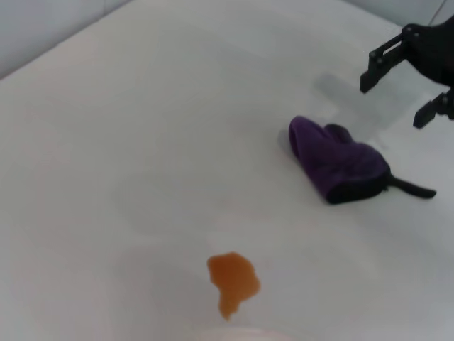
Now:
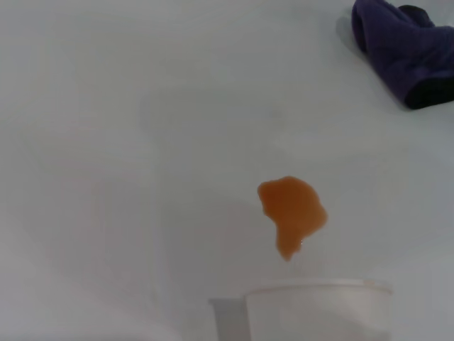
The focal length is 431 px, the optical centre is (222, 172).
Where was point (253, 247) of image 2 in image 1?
[200, 308]
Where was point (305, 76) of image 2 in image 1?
[251, 173]
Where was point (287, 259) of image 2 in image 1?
[227, 319]
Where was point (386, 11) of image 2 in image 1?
[314, 130]
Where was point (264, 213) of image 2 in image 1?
[211, 281]
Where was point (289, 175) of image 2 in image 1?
[233, 251]
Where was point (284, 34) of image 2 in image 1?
[236, 140]
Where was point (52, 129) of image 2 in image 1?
[46, 205]
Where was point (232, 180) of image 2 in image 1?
[187, 253]
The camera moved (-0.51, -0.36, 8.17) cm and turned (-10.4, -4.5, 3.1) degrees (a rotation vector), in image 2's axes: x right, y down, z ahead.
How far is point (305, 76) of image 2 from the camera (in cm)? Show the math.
In image 1: (251, 173)
Lens distortion: small
Without the rotation = (251, 173) rotated by (10.4, 4.5, -3.1) degrees = (284, 91)
Disparity in x = 284 - 305 = -21 px
Pixels from centre = 284 - 222 = 62 px
Depth = (focal length * move right - pixels from centre * move ahead) / disparity = (431 * (-0.51) - 62 * 8.17) / (-21) = (-219.81 - 506.54) / (-21) = -726.35 / (-21) = 34.6 cm
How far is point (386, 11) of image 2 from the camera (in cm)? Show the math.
In image 1: (314, 130)
Lens distortion: small
Without the rotation = (314, 130) rotated by (10.4, 4.5, -3.1) degrees = (349, 41)
Disparity in x = 349 - 386 = -37 px
Pixels from centre = 349 - 222 = 127 px
Depth = (focal length * move right - pixels from centre * move ahead) / disparity = (431 * (-0.51) - 127 * 8.17) / (-37) = (-219.81 - 1037.59) / (-37) = -1257.4 / (-37) = 34.0 cm
